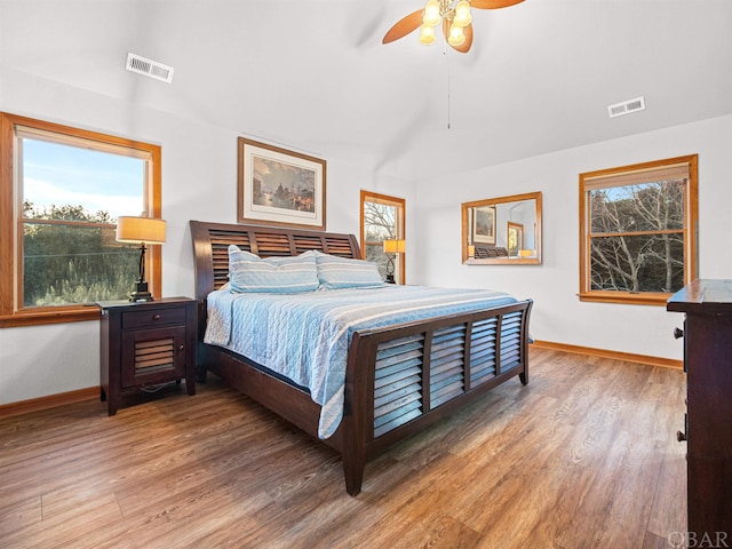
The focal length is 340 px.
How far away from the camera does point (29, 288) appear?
2719 mm

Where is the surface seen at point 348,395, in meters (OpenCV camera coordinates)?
(-0.09, 0.59, 1.68)

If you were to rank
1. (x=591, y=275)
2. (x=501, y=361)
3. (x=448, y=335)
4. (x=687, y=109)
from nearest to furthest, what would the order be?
(x=448, y=335) → (x=501, y=361) → (x=687, y=109) → (x=591, y=275)

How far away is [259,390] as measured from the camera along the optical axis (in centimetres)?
240

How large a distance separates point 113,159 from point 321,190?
2266 millimetres

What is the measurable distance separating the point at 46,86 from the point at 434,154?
4304 millimetres

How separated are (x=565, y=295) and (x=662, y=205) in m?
1.41

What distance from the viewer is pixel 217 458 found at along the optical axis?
1980mm

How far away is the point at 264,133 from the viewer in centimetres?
392

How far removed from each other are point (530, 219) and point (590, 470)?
357cm

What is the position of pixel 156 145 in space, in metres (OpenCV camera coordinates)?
(-2.00, -1.23, 3.27)

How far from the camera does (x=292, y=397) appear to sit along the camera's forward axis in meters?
2.06

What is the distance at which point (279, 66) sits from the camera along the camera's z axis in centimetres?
317

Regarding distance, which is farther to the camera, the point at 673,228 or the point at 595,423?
the point at 673,228

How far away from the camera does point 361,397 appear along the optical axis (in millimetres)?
1689

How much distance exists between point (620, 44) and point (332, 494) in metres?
4.13

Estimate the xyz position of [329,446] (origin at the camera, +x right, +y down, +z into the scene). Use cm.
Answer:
(-21, 98, 195)

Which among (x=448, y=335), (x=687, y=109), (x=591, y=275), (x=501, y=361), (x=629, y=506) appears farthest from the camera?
(x=591, y=275)

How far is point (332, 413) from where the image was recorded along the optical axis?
166 centimetres

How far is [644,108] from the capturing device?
353cm

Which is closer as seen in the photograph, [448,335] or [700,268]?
[448,335]

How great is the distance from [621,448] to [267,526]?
6.73 ft

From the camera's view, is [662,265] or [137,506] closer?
[137,506]
